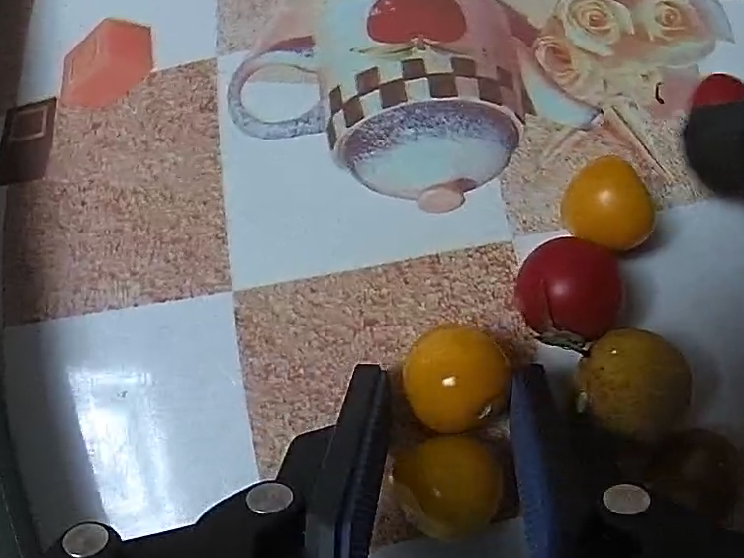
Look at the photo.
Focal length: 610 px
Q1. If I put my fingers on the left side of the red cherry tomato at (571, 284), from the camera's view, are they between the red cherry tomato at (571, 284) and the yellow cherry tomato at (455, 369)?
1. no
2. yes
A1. 2

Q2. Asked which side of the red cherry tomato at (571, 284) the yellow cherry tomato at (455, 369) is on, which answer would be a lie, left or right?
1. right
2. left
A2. 1

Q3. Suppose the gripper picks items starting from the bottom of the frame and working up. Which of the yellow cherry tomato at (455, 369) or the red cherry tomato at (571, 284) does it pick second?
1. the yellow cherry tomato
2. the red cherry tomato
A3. 2

